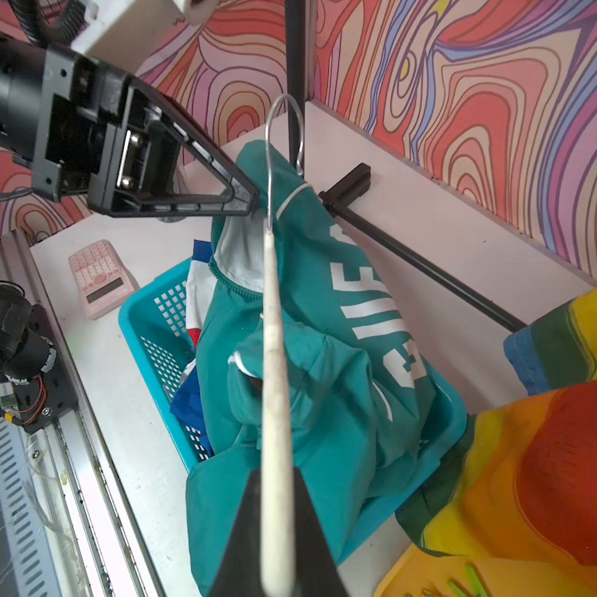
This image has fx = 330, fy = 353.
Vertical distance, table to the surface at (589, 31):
9.9 inches.
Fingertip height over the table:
13.7 inches.
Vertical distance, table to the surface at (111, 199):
13.1 inches.
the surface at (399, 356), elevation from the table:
6.4 inches.
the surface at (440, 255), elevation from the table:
0.0 inches.
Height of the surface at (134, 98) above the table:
14.5 inches.
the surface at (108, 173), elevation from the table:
13.5 inches.
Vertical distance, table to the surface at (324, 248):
6.8 inches.
